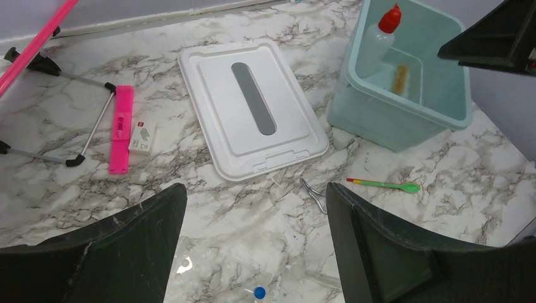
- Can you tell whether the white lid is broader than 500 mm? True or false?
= False
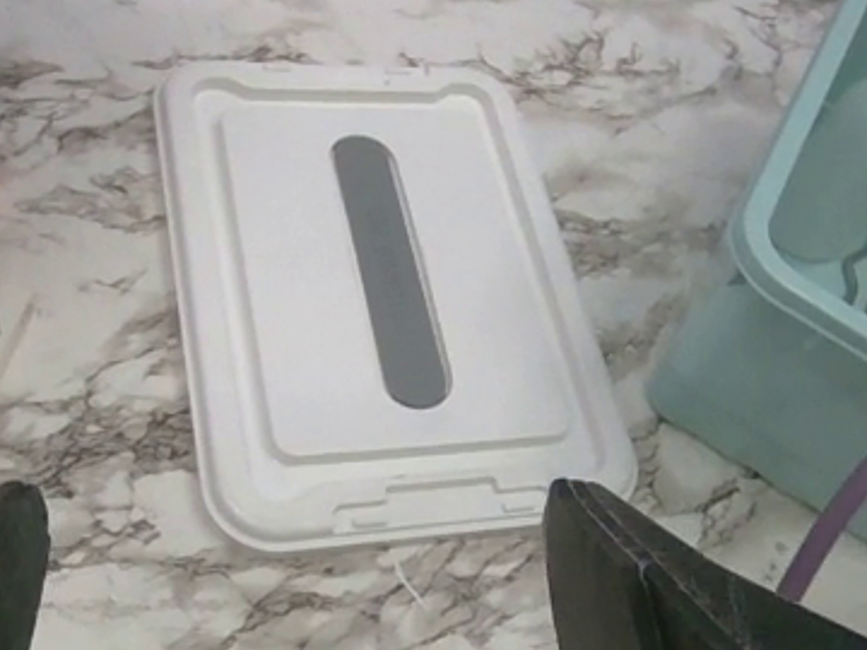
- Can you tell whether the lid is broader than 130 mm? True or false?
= True
